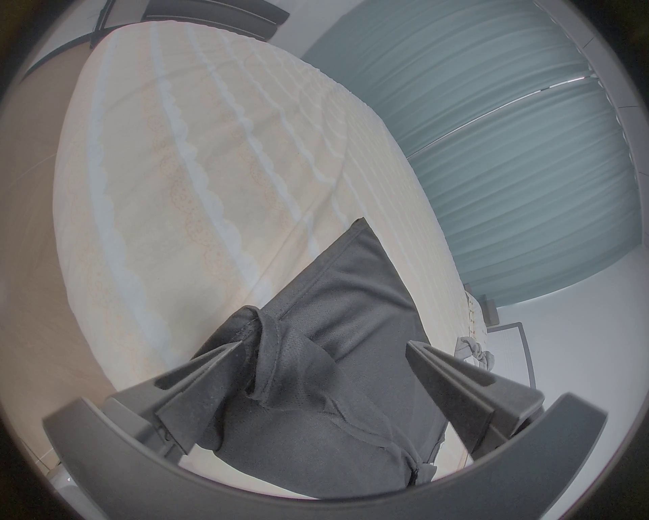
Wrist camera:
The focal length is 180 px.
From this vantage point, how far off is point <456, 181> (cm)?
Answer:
around 118.3 cm
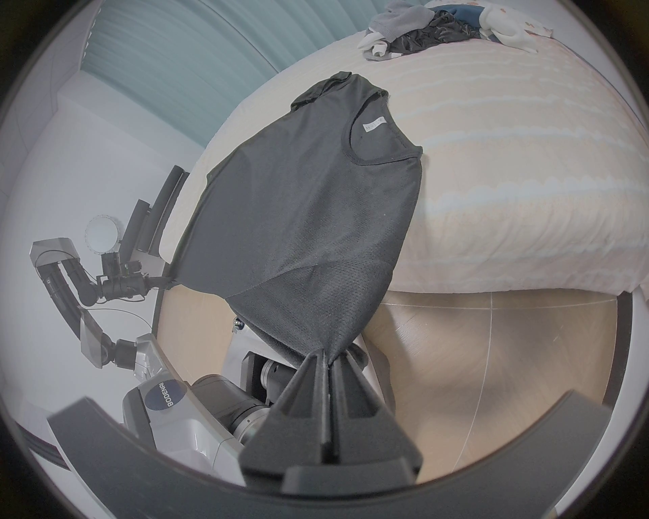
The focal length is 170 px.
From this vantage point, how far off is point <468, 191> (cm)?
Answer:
around 12.5 cm
